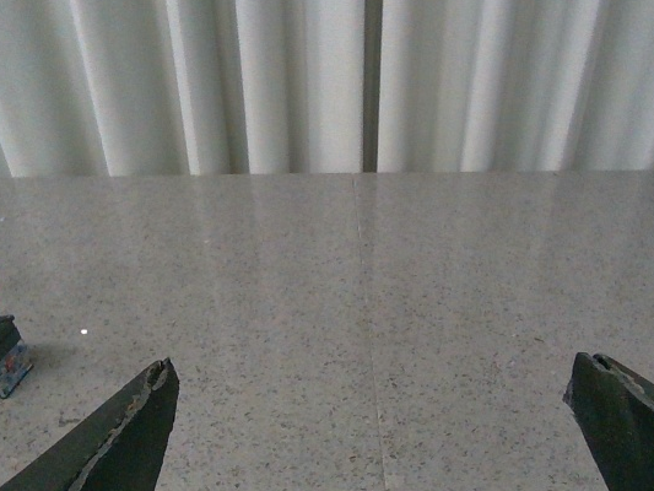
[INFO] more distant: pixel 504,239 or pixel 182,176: pixel 182,176
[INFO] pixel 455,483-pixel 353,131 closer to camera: pixel 455,483
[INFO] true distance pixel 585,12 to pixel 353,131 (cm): 31.0
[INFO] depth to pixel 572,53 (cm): 62.2
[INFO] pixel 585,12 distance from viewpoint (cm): 59.6
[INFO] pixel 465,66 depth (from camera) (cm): 63.4
